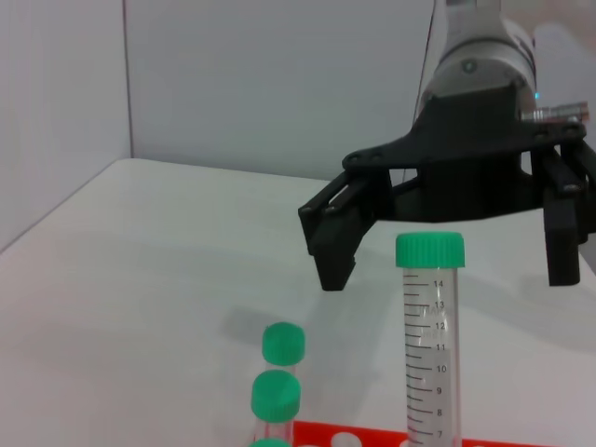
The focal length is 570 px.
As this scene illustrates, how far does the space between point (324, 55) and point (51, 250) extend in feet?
1.273

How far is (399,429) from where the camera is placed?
0.381 meters

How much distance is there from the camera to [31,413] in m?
0.365

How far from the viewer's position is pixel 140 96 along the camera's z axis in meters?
0.745

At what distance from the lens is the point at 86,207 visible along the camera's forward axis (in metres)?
0.626

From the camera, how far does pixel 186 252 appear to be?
559 millimetres

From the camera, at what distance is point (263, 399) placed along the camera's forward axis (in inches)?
9.14

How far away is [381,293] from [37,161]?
35.9 cm

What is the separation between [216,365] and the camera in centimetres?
41.9

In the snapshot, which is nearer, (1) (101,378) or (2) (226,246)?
(1) (101,378)

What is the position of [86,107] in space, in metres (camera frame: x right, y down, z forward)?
(-0.232, -0.134, 0.645)

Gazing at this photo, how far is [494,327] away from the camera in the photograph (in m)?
0.495

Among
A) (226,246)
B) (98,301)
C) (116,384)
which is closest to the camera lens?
(116,384)

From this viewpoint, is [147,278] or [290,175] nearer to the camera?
[147,278]

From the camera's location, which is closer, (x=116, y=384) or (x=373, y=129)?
(x=116, y=384)

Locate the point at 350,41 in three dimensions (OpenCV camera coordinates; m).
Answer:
(0.071, -0.223, 0.689)

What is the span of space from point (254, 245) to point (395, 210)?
1.068ft

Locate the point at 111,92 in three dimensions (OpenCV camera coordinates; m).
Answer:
(-0.221, -0.163, 0.699)

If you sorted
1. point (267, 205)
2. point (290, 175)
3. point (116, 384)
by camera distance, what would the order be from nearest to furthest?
1. point (116, 384)
2. point (267, 205)
3. point (290, 175)

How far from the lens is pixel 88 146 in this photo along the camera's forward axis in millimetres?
664

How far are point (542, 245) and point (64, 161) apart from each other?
53.5 cm

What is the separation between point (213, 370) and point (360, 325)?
134 millimetres

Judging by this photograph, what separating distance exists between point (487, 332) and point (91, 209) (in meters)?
0.423
